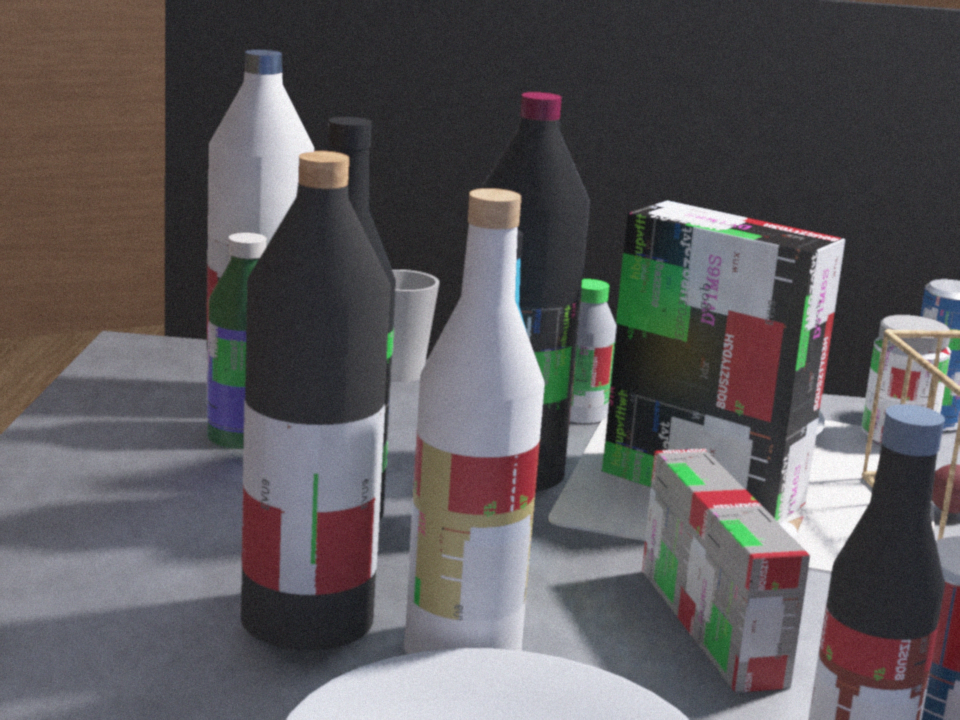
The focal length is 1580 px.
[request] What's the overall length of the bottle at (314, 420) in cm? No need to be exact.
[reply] 32
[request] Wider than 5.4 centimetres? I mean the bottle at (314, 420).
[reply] yep
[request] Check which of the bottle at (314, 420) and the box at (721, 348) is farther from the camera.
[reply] box
